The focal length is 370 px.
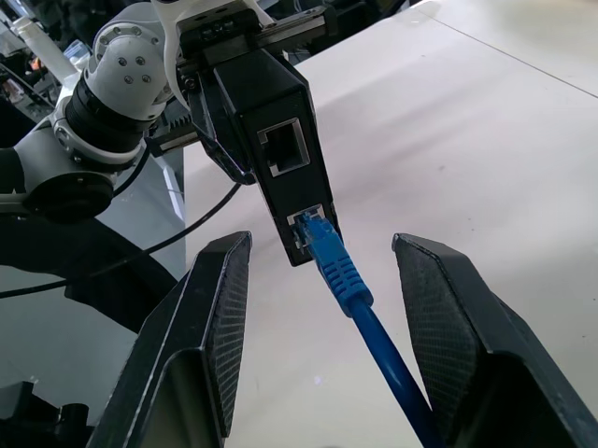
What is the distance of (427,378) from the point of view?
78 millimetres

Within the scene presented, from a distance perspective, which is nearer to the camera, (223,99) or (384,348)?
(384,348)

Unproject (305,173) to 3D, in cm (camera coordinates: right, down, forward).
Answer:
(0.3, -1.6, 11.4)

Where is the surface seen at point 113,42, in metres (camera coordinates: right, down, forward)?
(-0.102, -0.103, 0.206)

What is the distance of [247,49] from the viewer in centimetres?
13.9

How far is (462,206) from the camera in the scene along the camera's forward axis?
26.6 cm

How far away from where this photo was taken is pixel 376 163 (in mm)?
335

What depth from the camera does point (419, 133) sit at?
33.9 cm

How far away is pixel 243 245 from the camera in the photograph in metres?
0.098

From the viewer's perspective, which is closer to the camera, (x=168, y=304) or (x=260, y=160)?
(x=168, y=304)

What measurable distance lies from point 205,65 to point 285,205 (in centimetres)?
6.6

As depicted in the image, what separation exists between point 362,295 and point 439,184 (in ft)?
0.776

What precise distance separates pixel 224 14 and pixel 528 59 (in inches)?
12.97

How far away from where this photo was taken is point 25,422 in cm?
51.5

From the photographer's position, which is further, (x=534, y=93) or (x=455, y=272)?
(x=534, y=93)

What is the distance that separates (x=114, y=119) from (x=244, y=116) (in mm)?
172

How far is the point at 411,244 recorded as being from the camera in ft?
0.300
